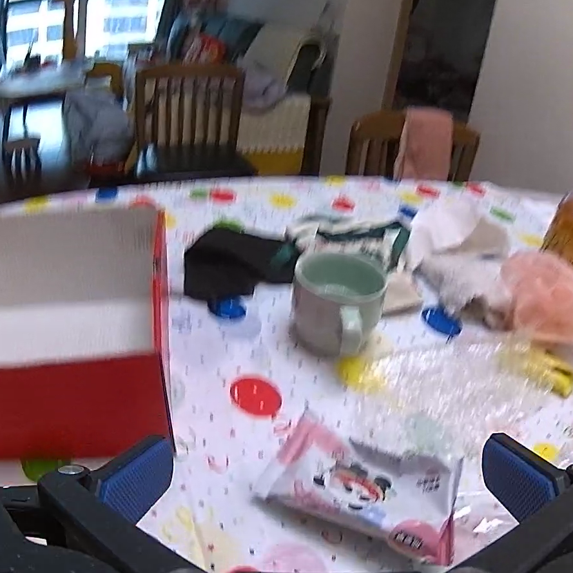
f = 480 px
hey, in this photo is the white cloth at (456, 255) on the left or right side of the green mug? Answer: right
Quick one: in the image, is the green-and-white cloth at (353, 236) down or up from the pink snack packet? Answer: up
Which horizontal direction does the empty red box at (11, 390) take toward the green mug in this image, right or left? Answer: right
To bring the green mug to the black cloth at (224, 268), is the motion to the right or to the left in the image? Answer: left
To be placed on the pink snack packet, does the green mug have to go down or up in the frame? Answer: down
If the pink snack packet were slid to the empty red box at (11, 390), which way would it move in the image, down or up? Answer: up
